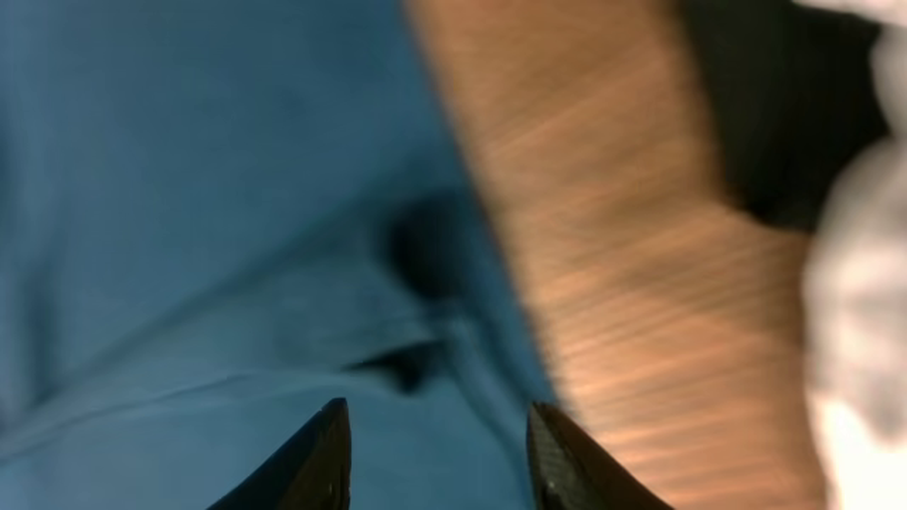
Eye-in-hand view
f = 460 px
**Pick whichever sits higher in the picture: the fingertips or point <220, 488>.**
the fingertips

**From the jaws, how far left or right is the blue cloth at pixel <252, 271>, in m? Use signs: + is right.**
-0.078

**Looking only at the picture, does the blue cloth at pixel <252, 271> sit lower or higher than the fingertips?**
higher

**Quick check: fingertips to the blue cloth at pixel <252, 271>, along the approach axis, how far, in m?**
0.090

